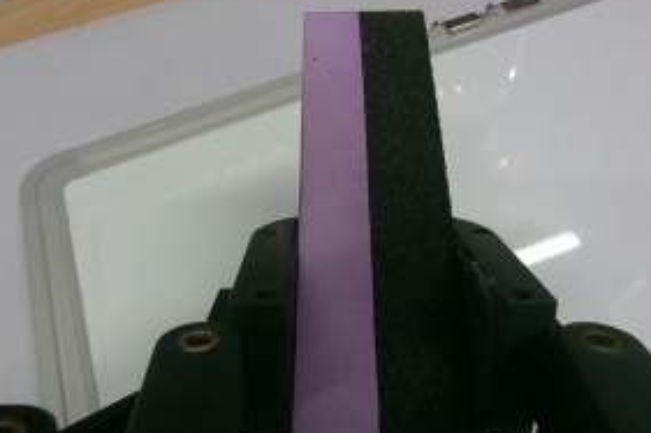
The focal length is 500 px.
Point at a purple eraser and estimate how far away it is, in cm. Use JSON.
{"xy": [337, 408], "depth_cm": 7.3}
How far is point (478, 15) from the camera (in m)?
0.25
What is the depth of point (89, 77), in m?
0.26
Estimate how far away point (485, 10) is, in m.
0.25
